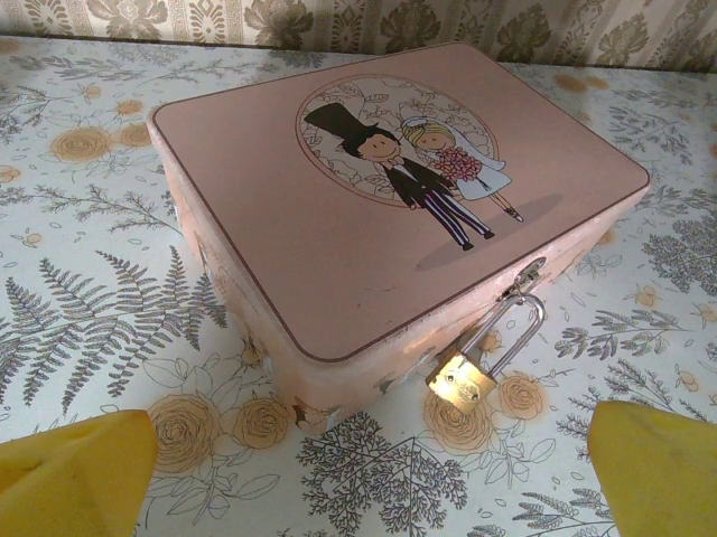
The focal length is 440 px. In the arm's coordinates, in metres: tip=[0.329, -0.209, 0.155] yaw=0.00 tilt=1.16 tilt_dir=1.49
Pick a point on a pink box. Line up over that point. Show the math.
Pink box: at (335, 236)
Going straight down, the gripper lands at: (317, 535)
Error right in the image ≈ -0.006 m, after correcting for the viewing angle (in raw pixels, the point is right of the landing spot)
Error up in the image ≈ 0.102 m
Image right, in the arm's axes = (cos(yaw), sin(yaw)) = (cos(0.00), sin(0.00)) = (1.000, 0.000)
Image up, in the arm's axes = (-sin(yaw), cos(yaw)) = (0.000, 1.000)
Move = error right × image right + error up × image up = -0.006 × (1.000, 0.000) + 0.102 × (0.000, 1.000) = (-0.006, 0.102) m
Goal = tip + move = (0.329, -0.209) + (-0.006, 0.102) = (0.323, -0.107) m
Length of the move = √((-0.006)² + 0.102²) = 0.102 m
Lined up before the move (within 0.02 m)? 0.102 ≥ 0.02, so no
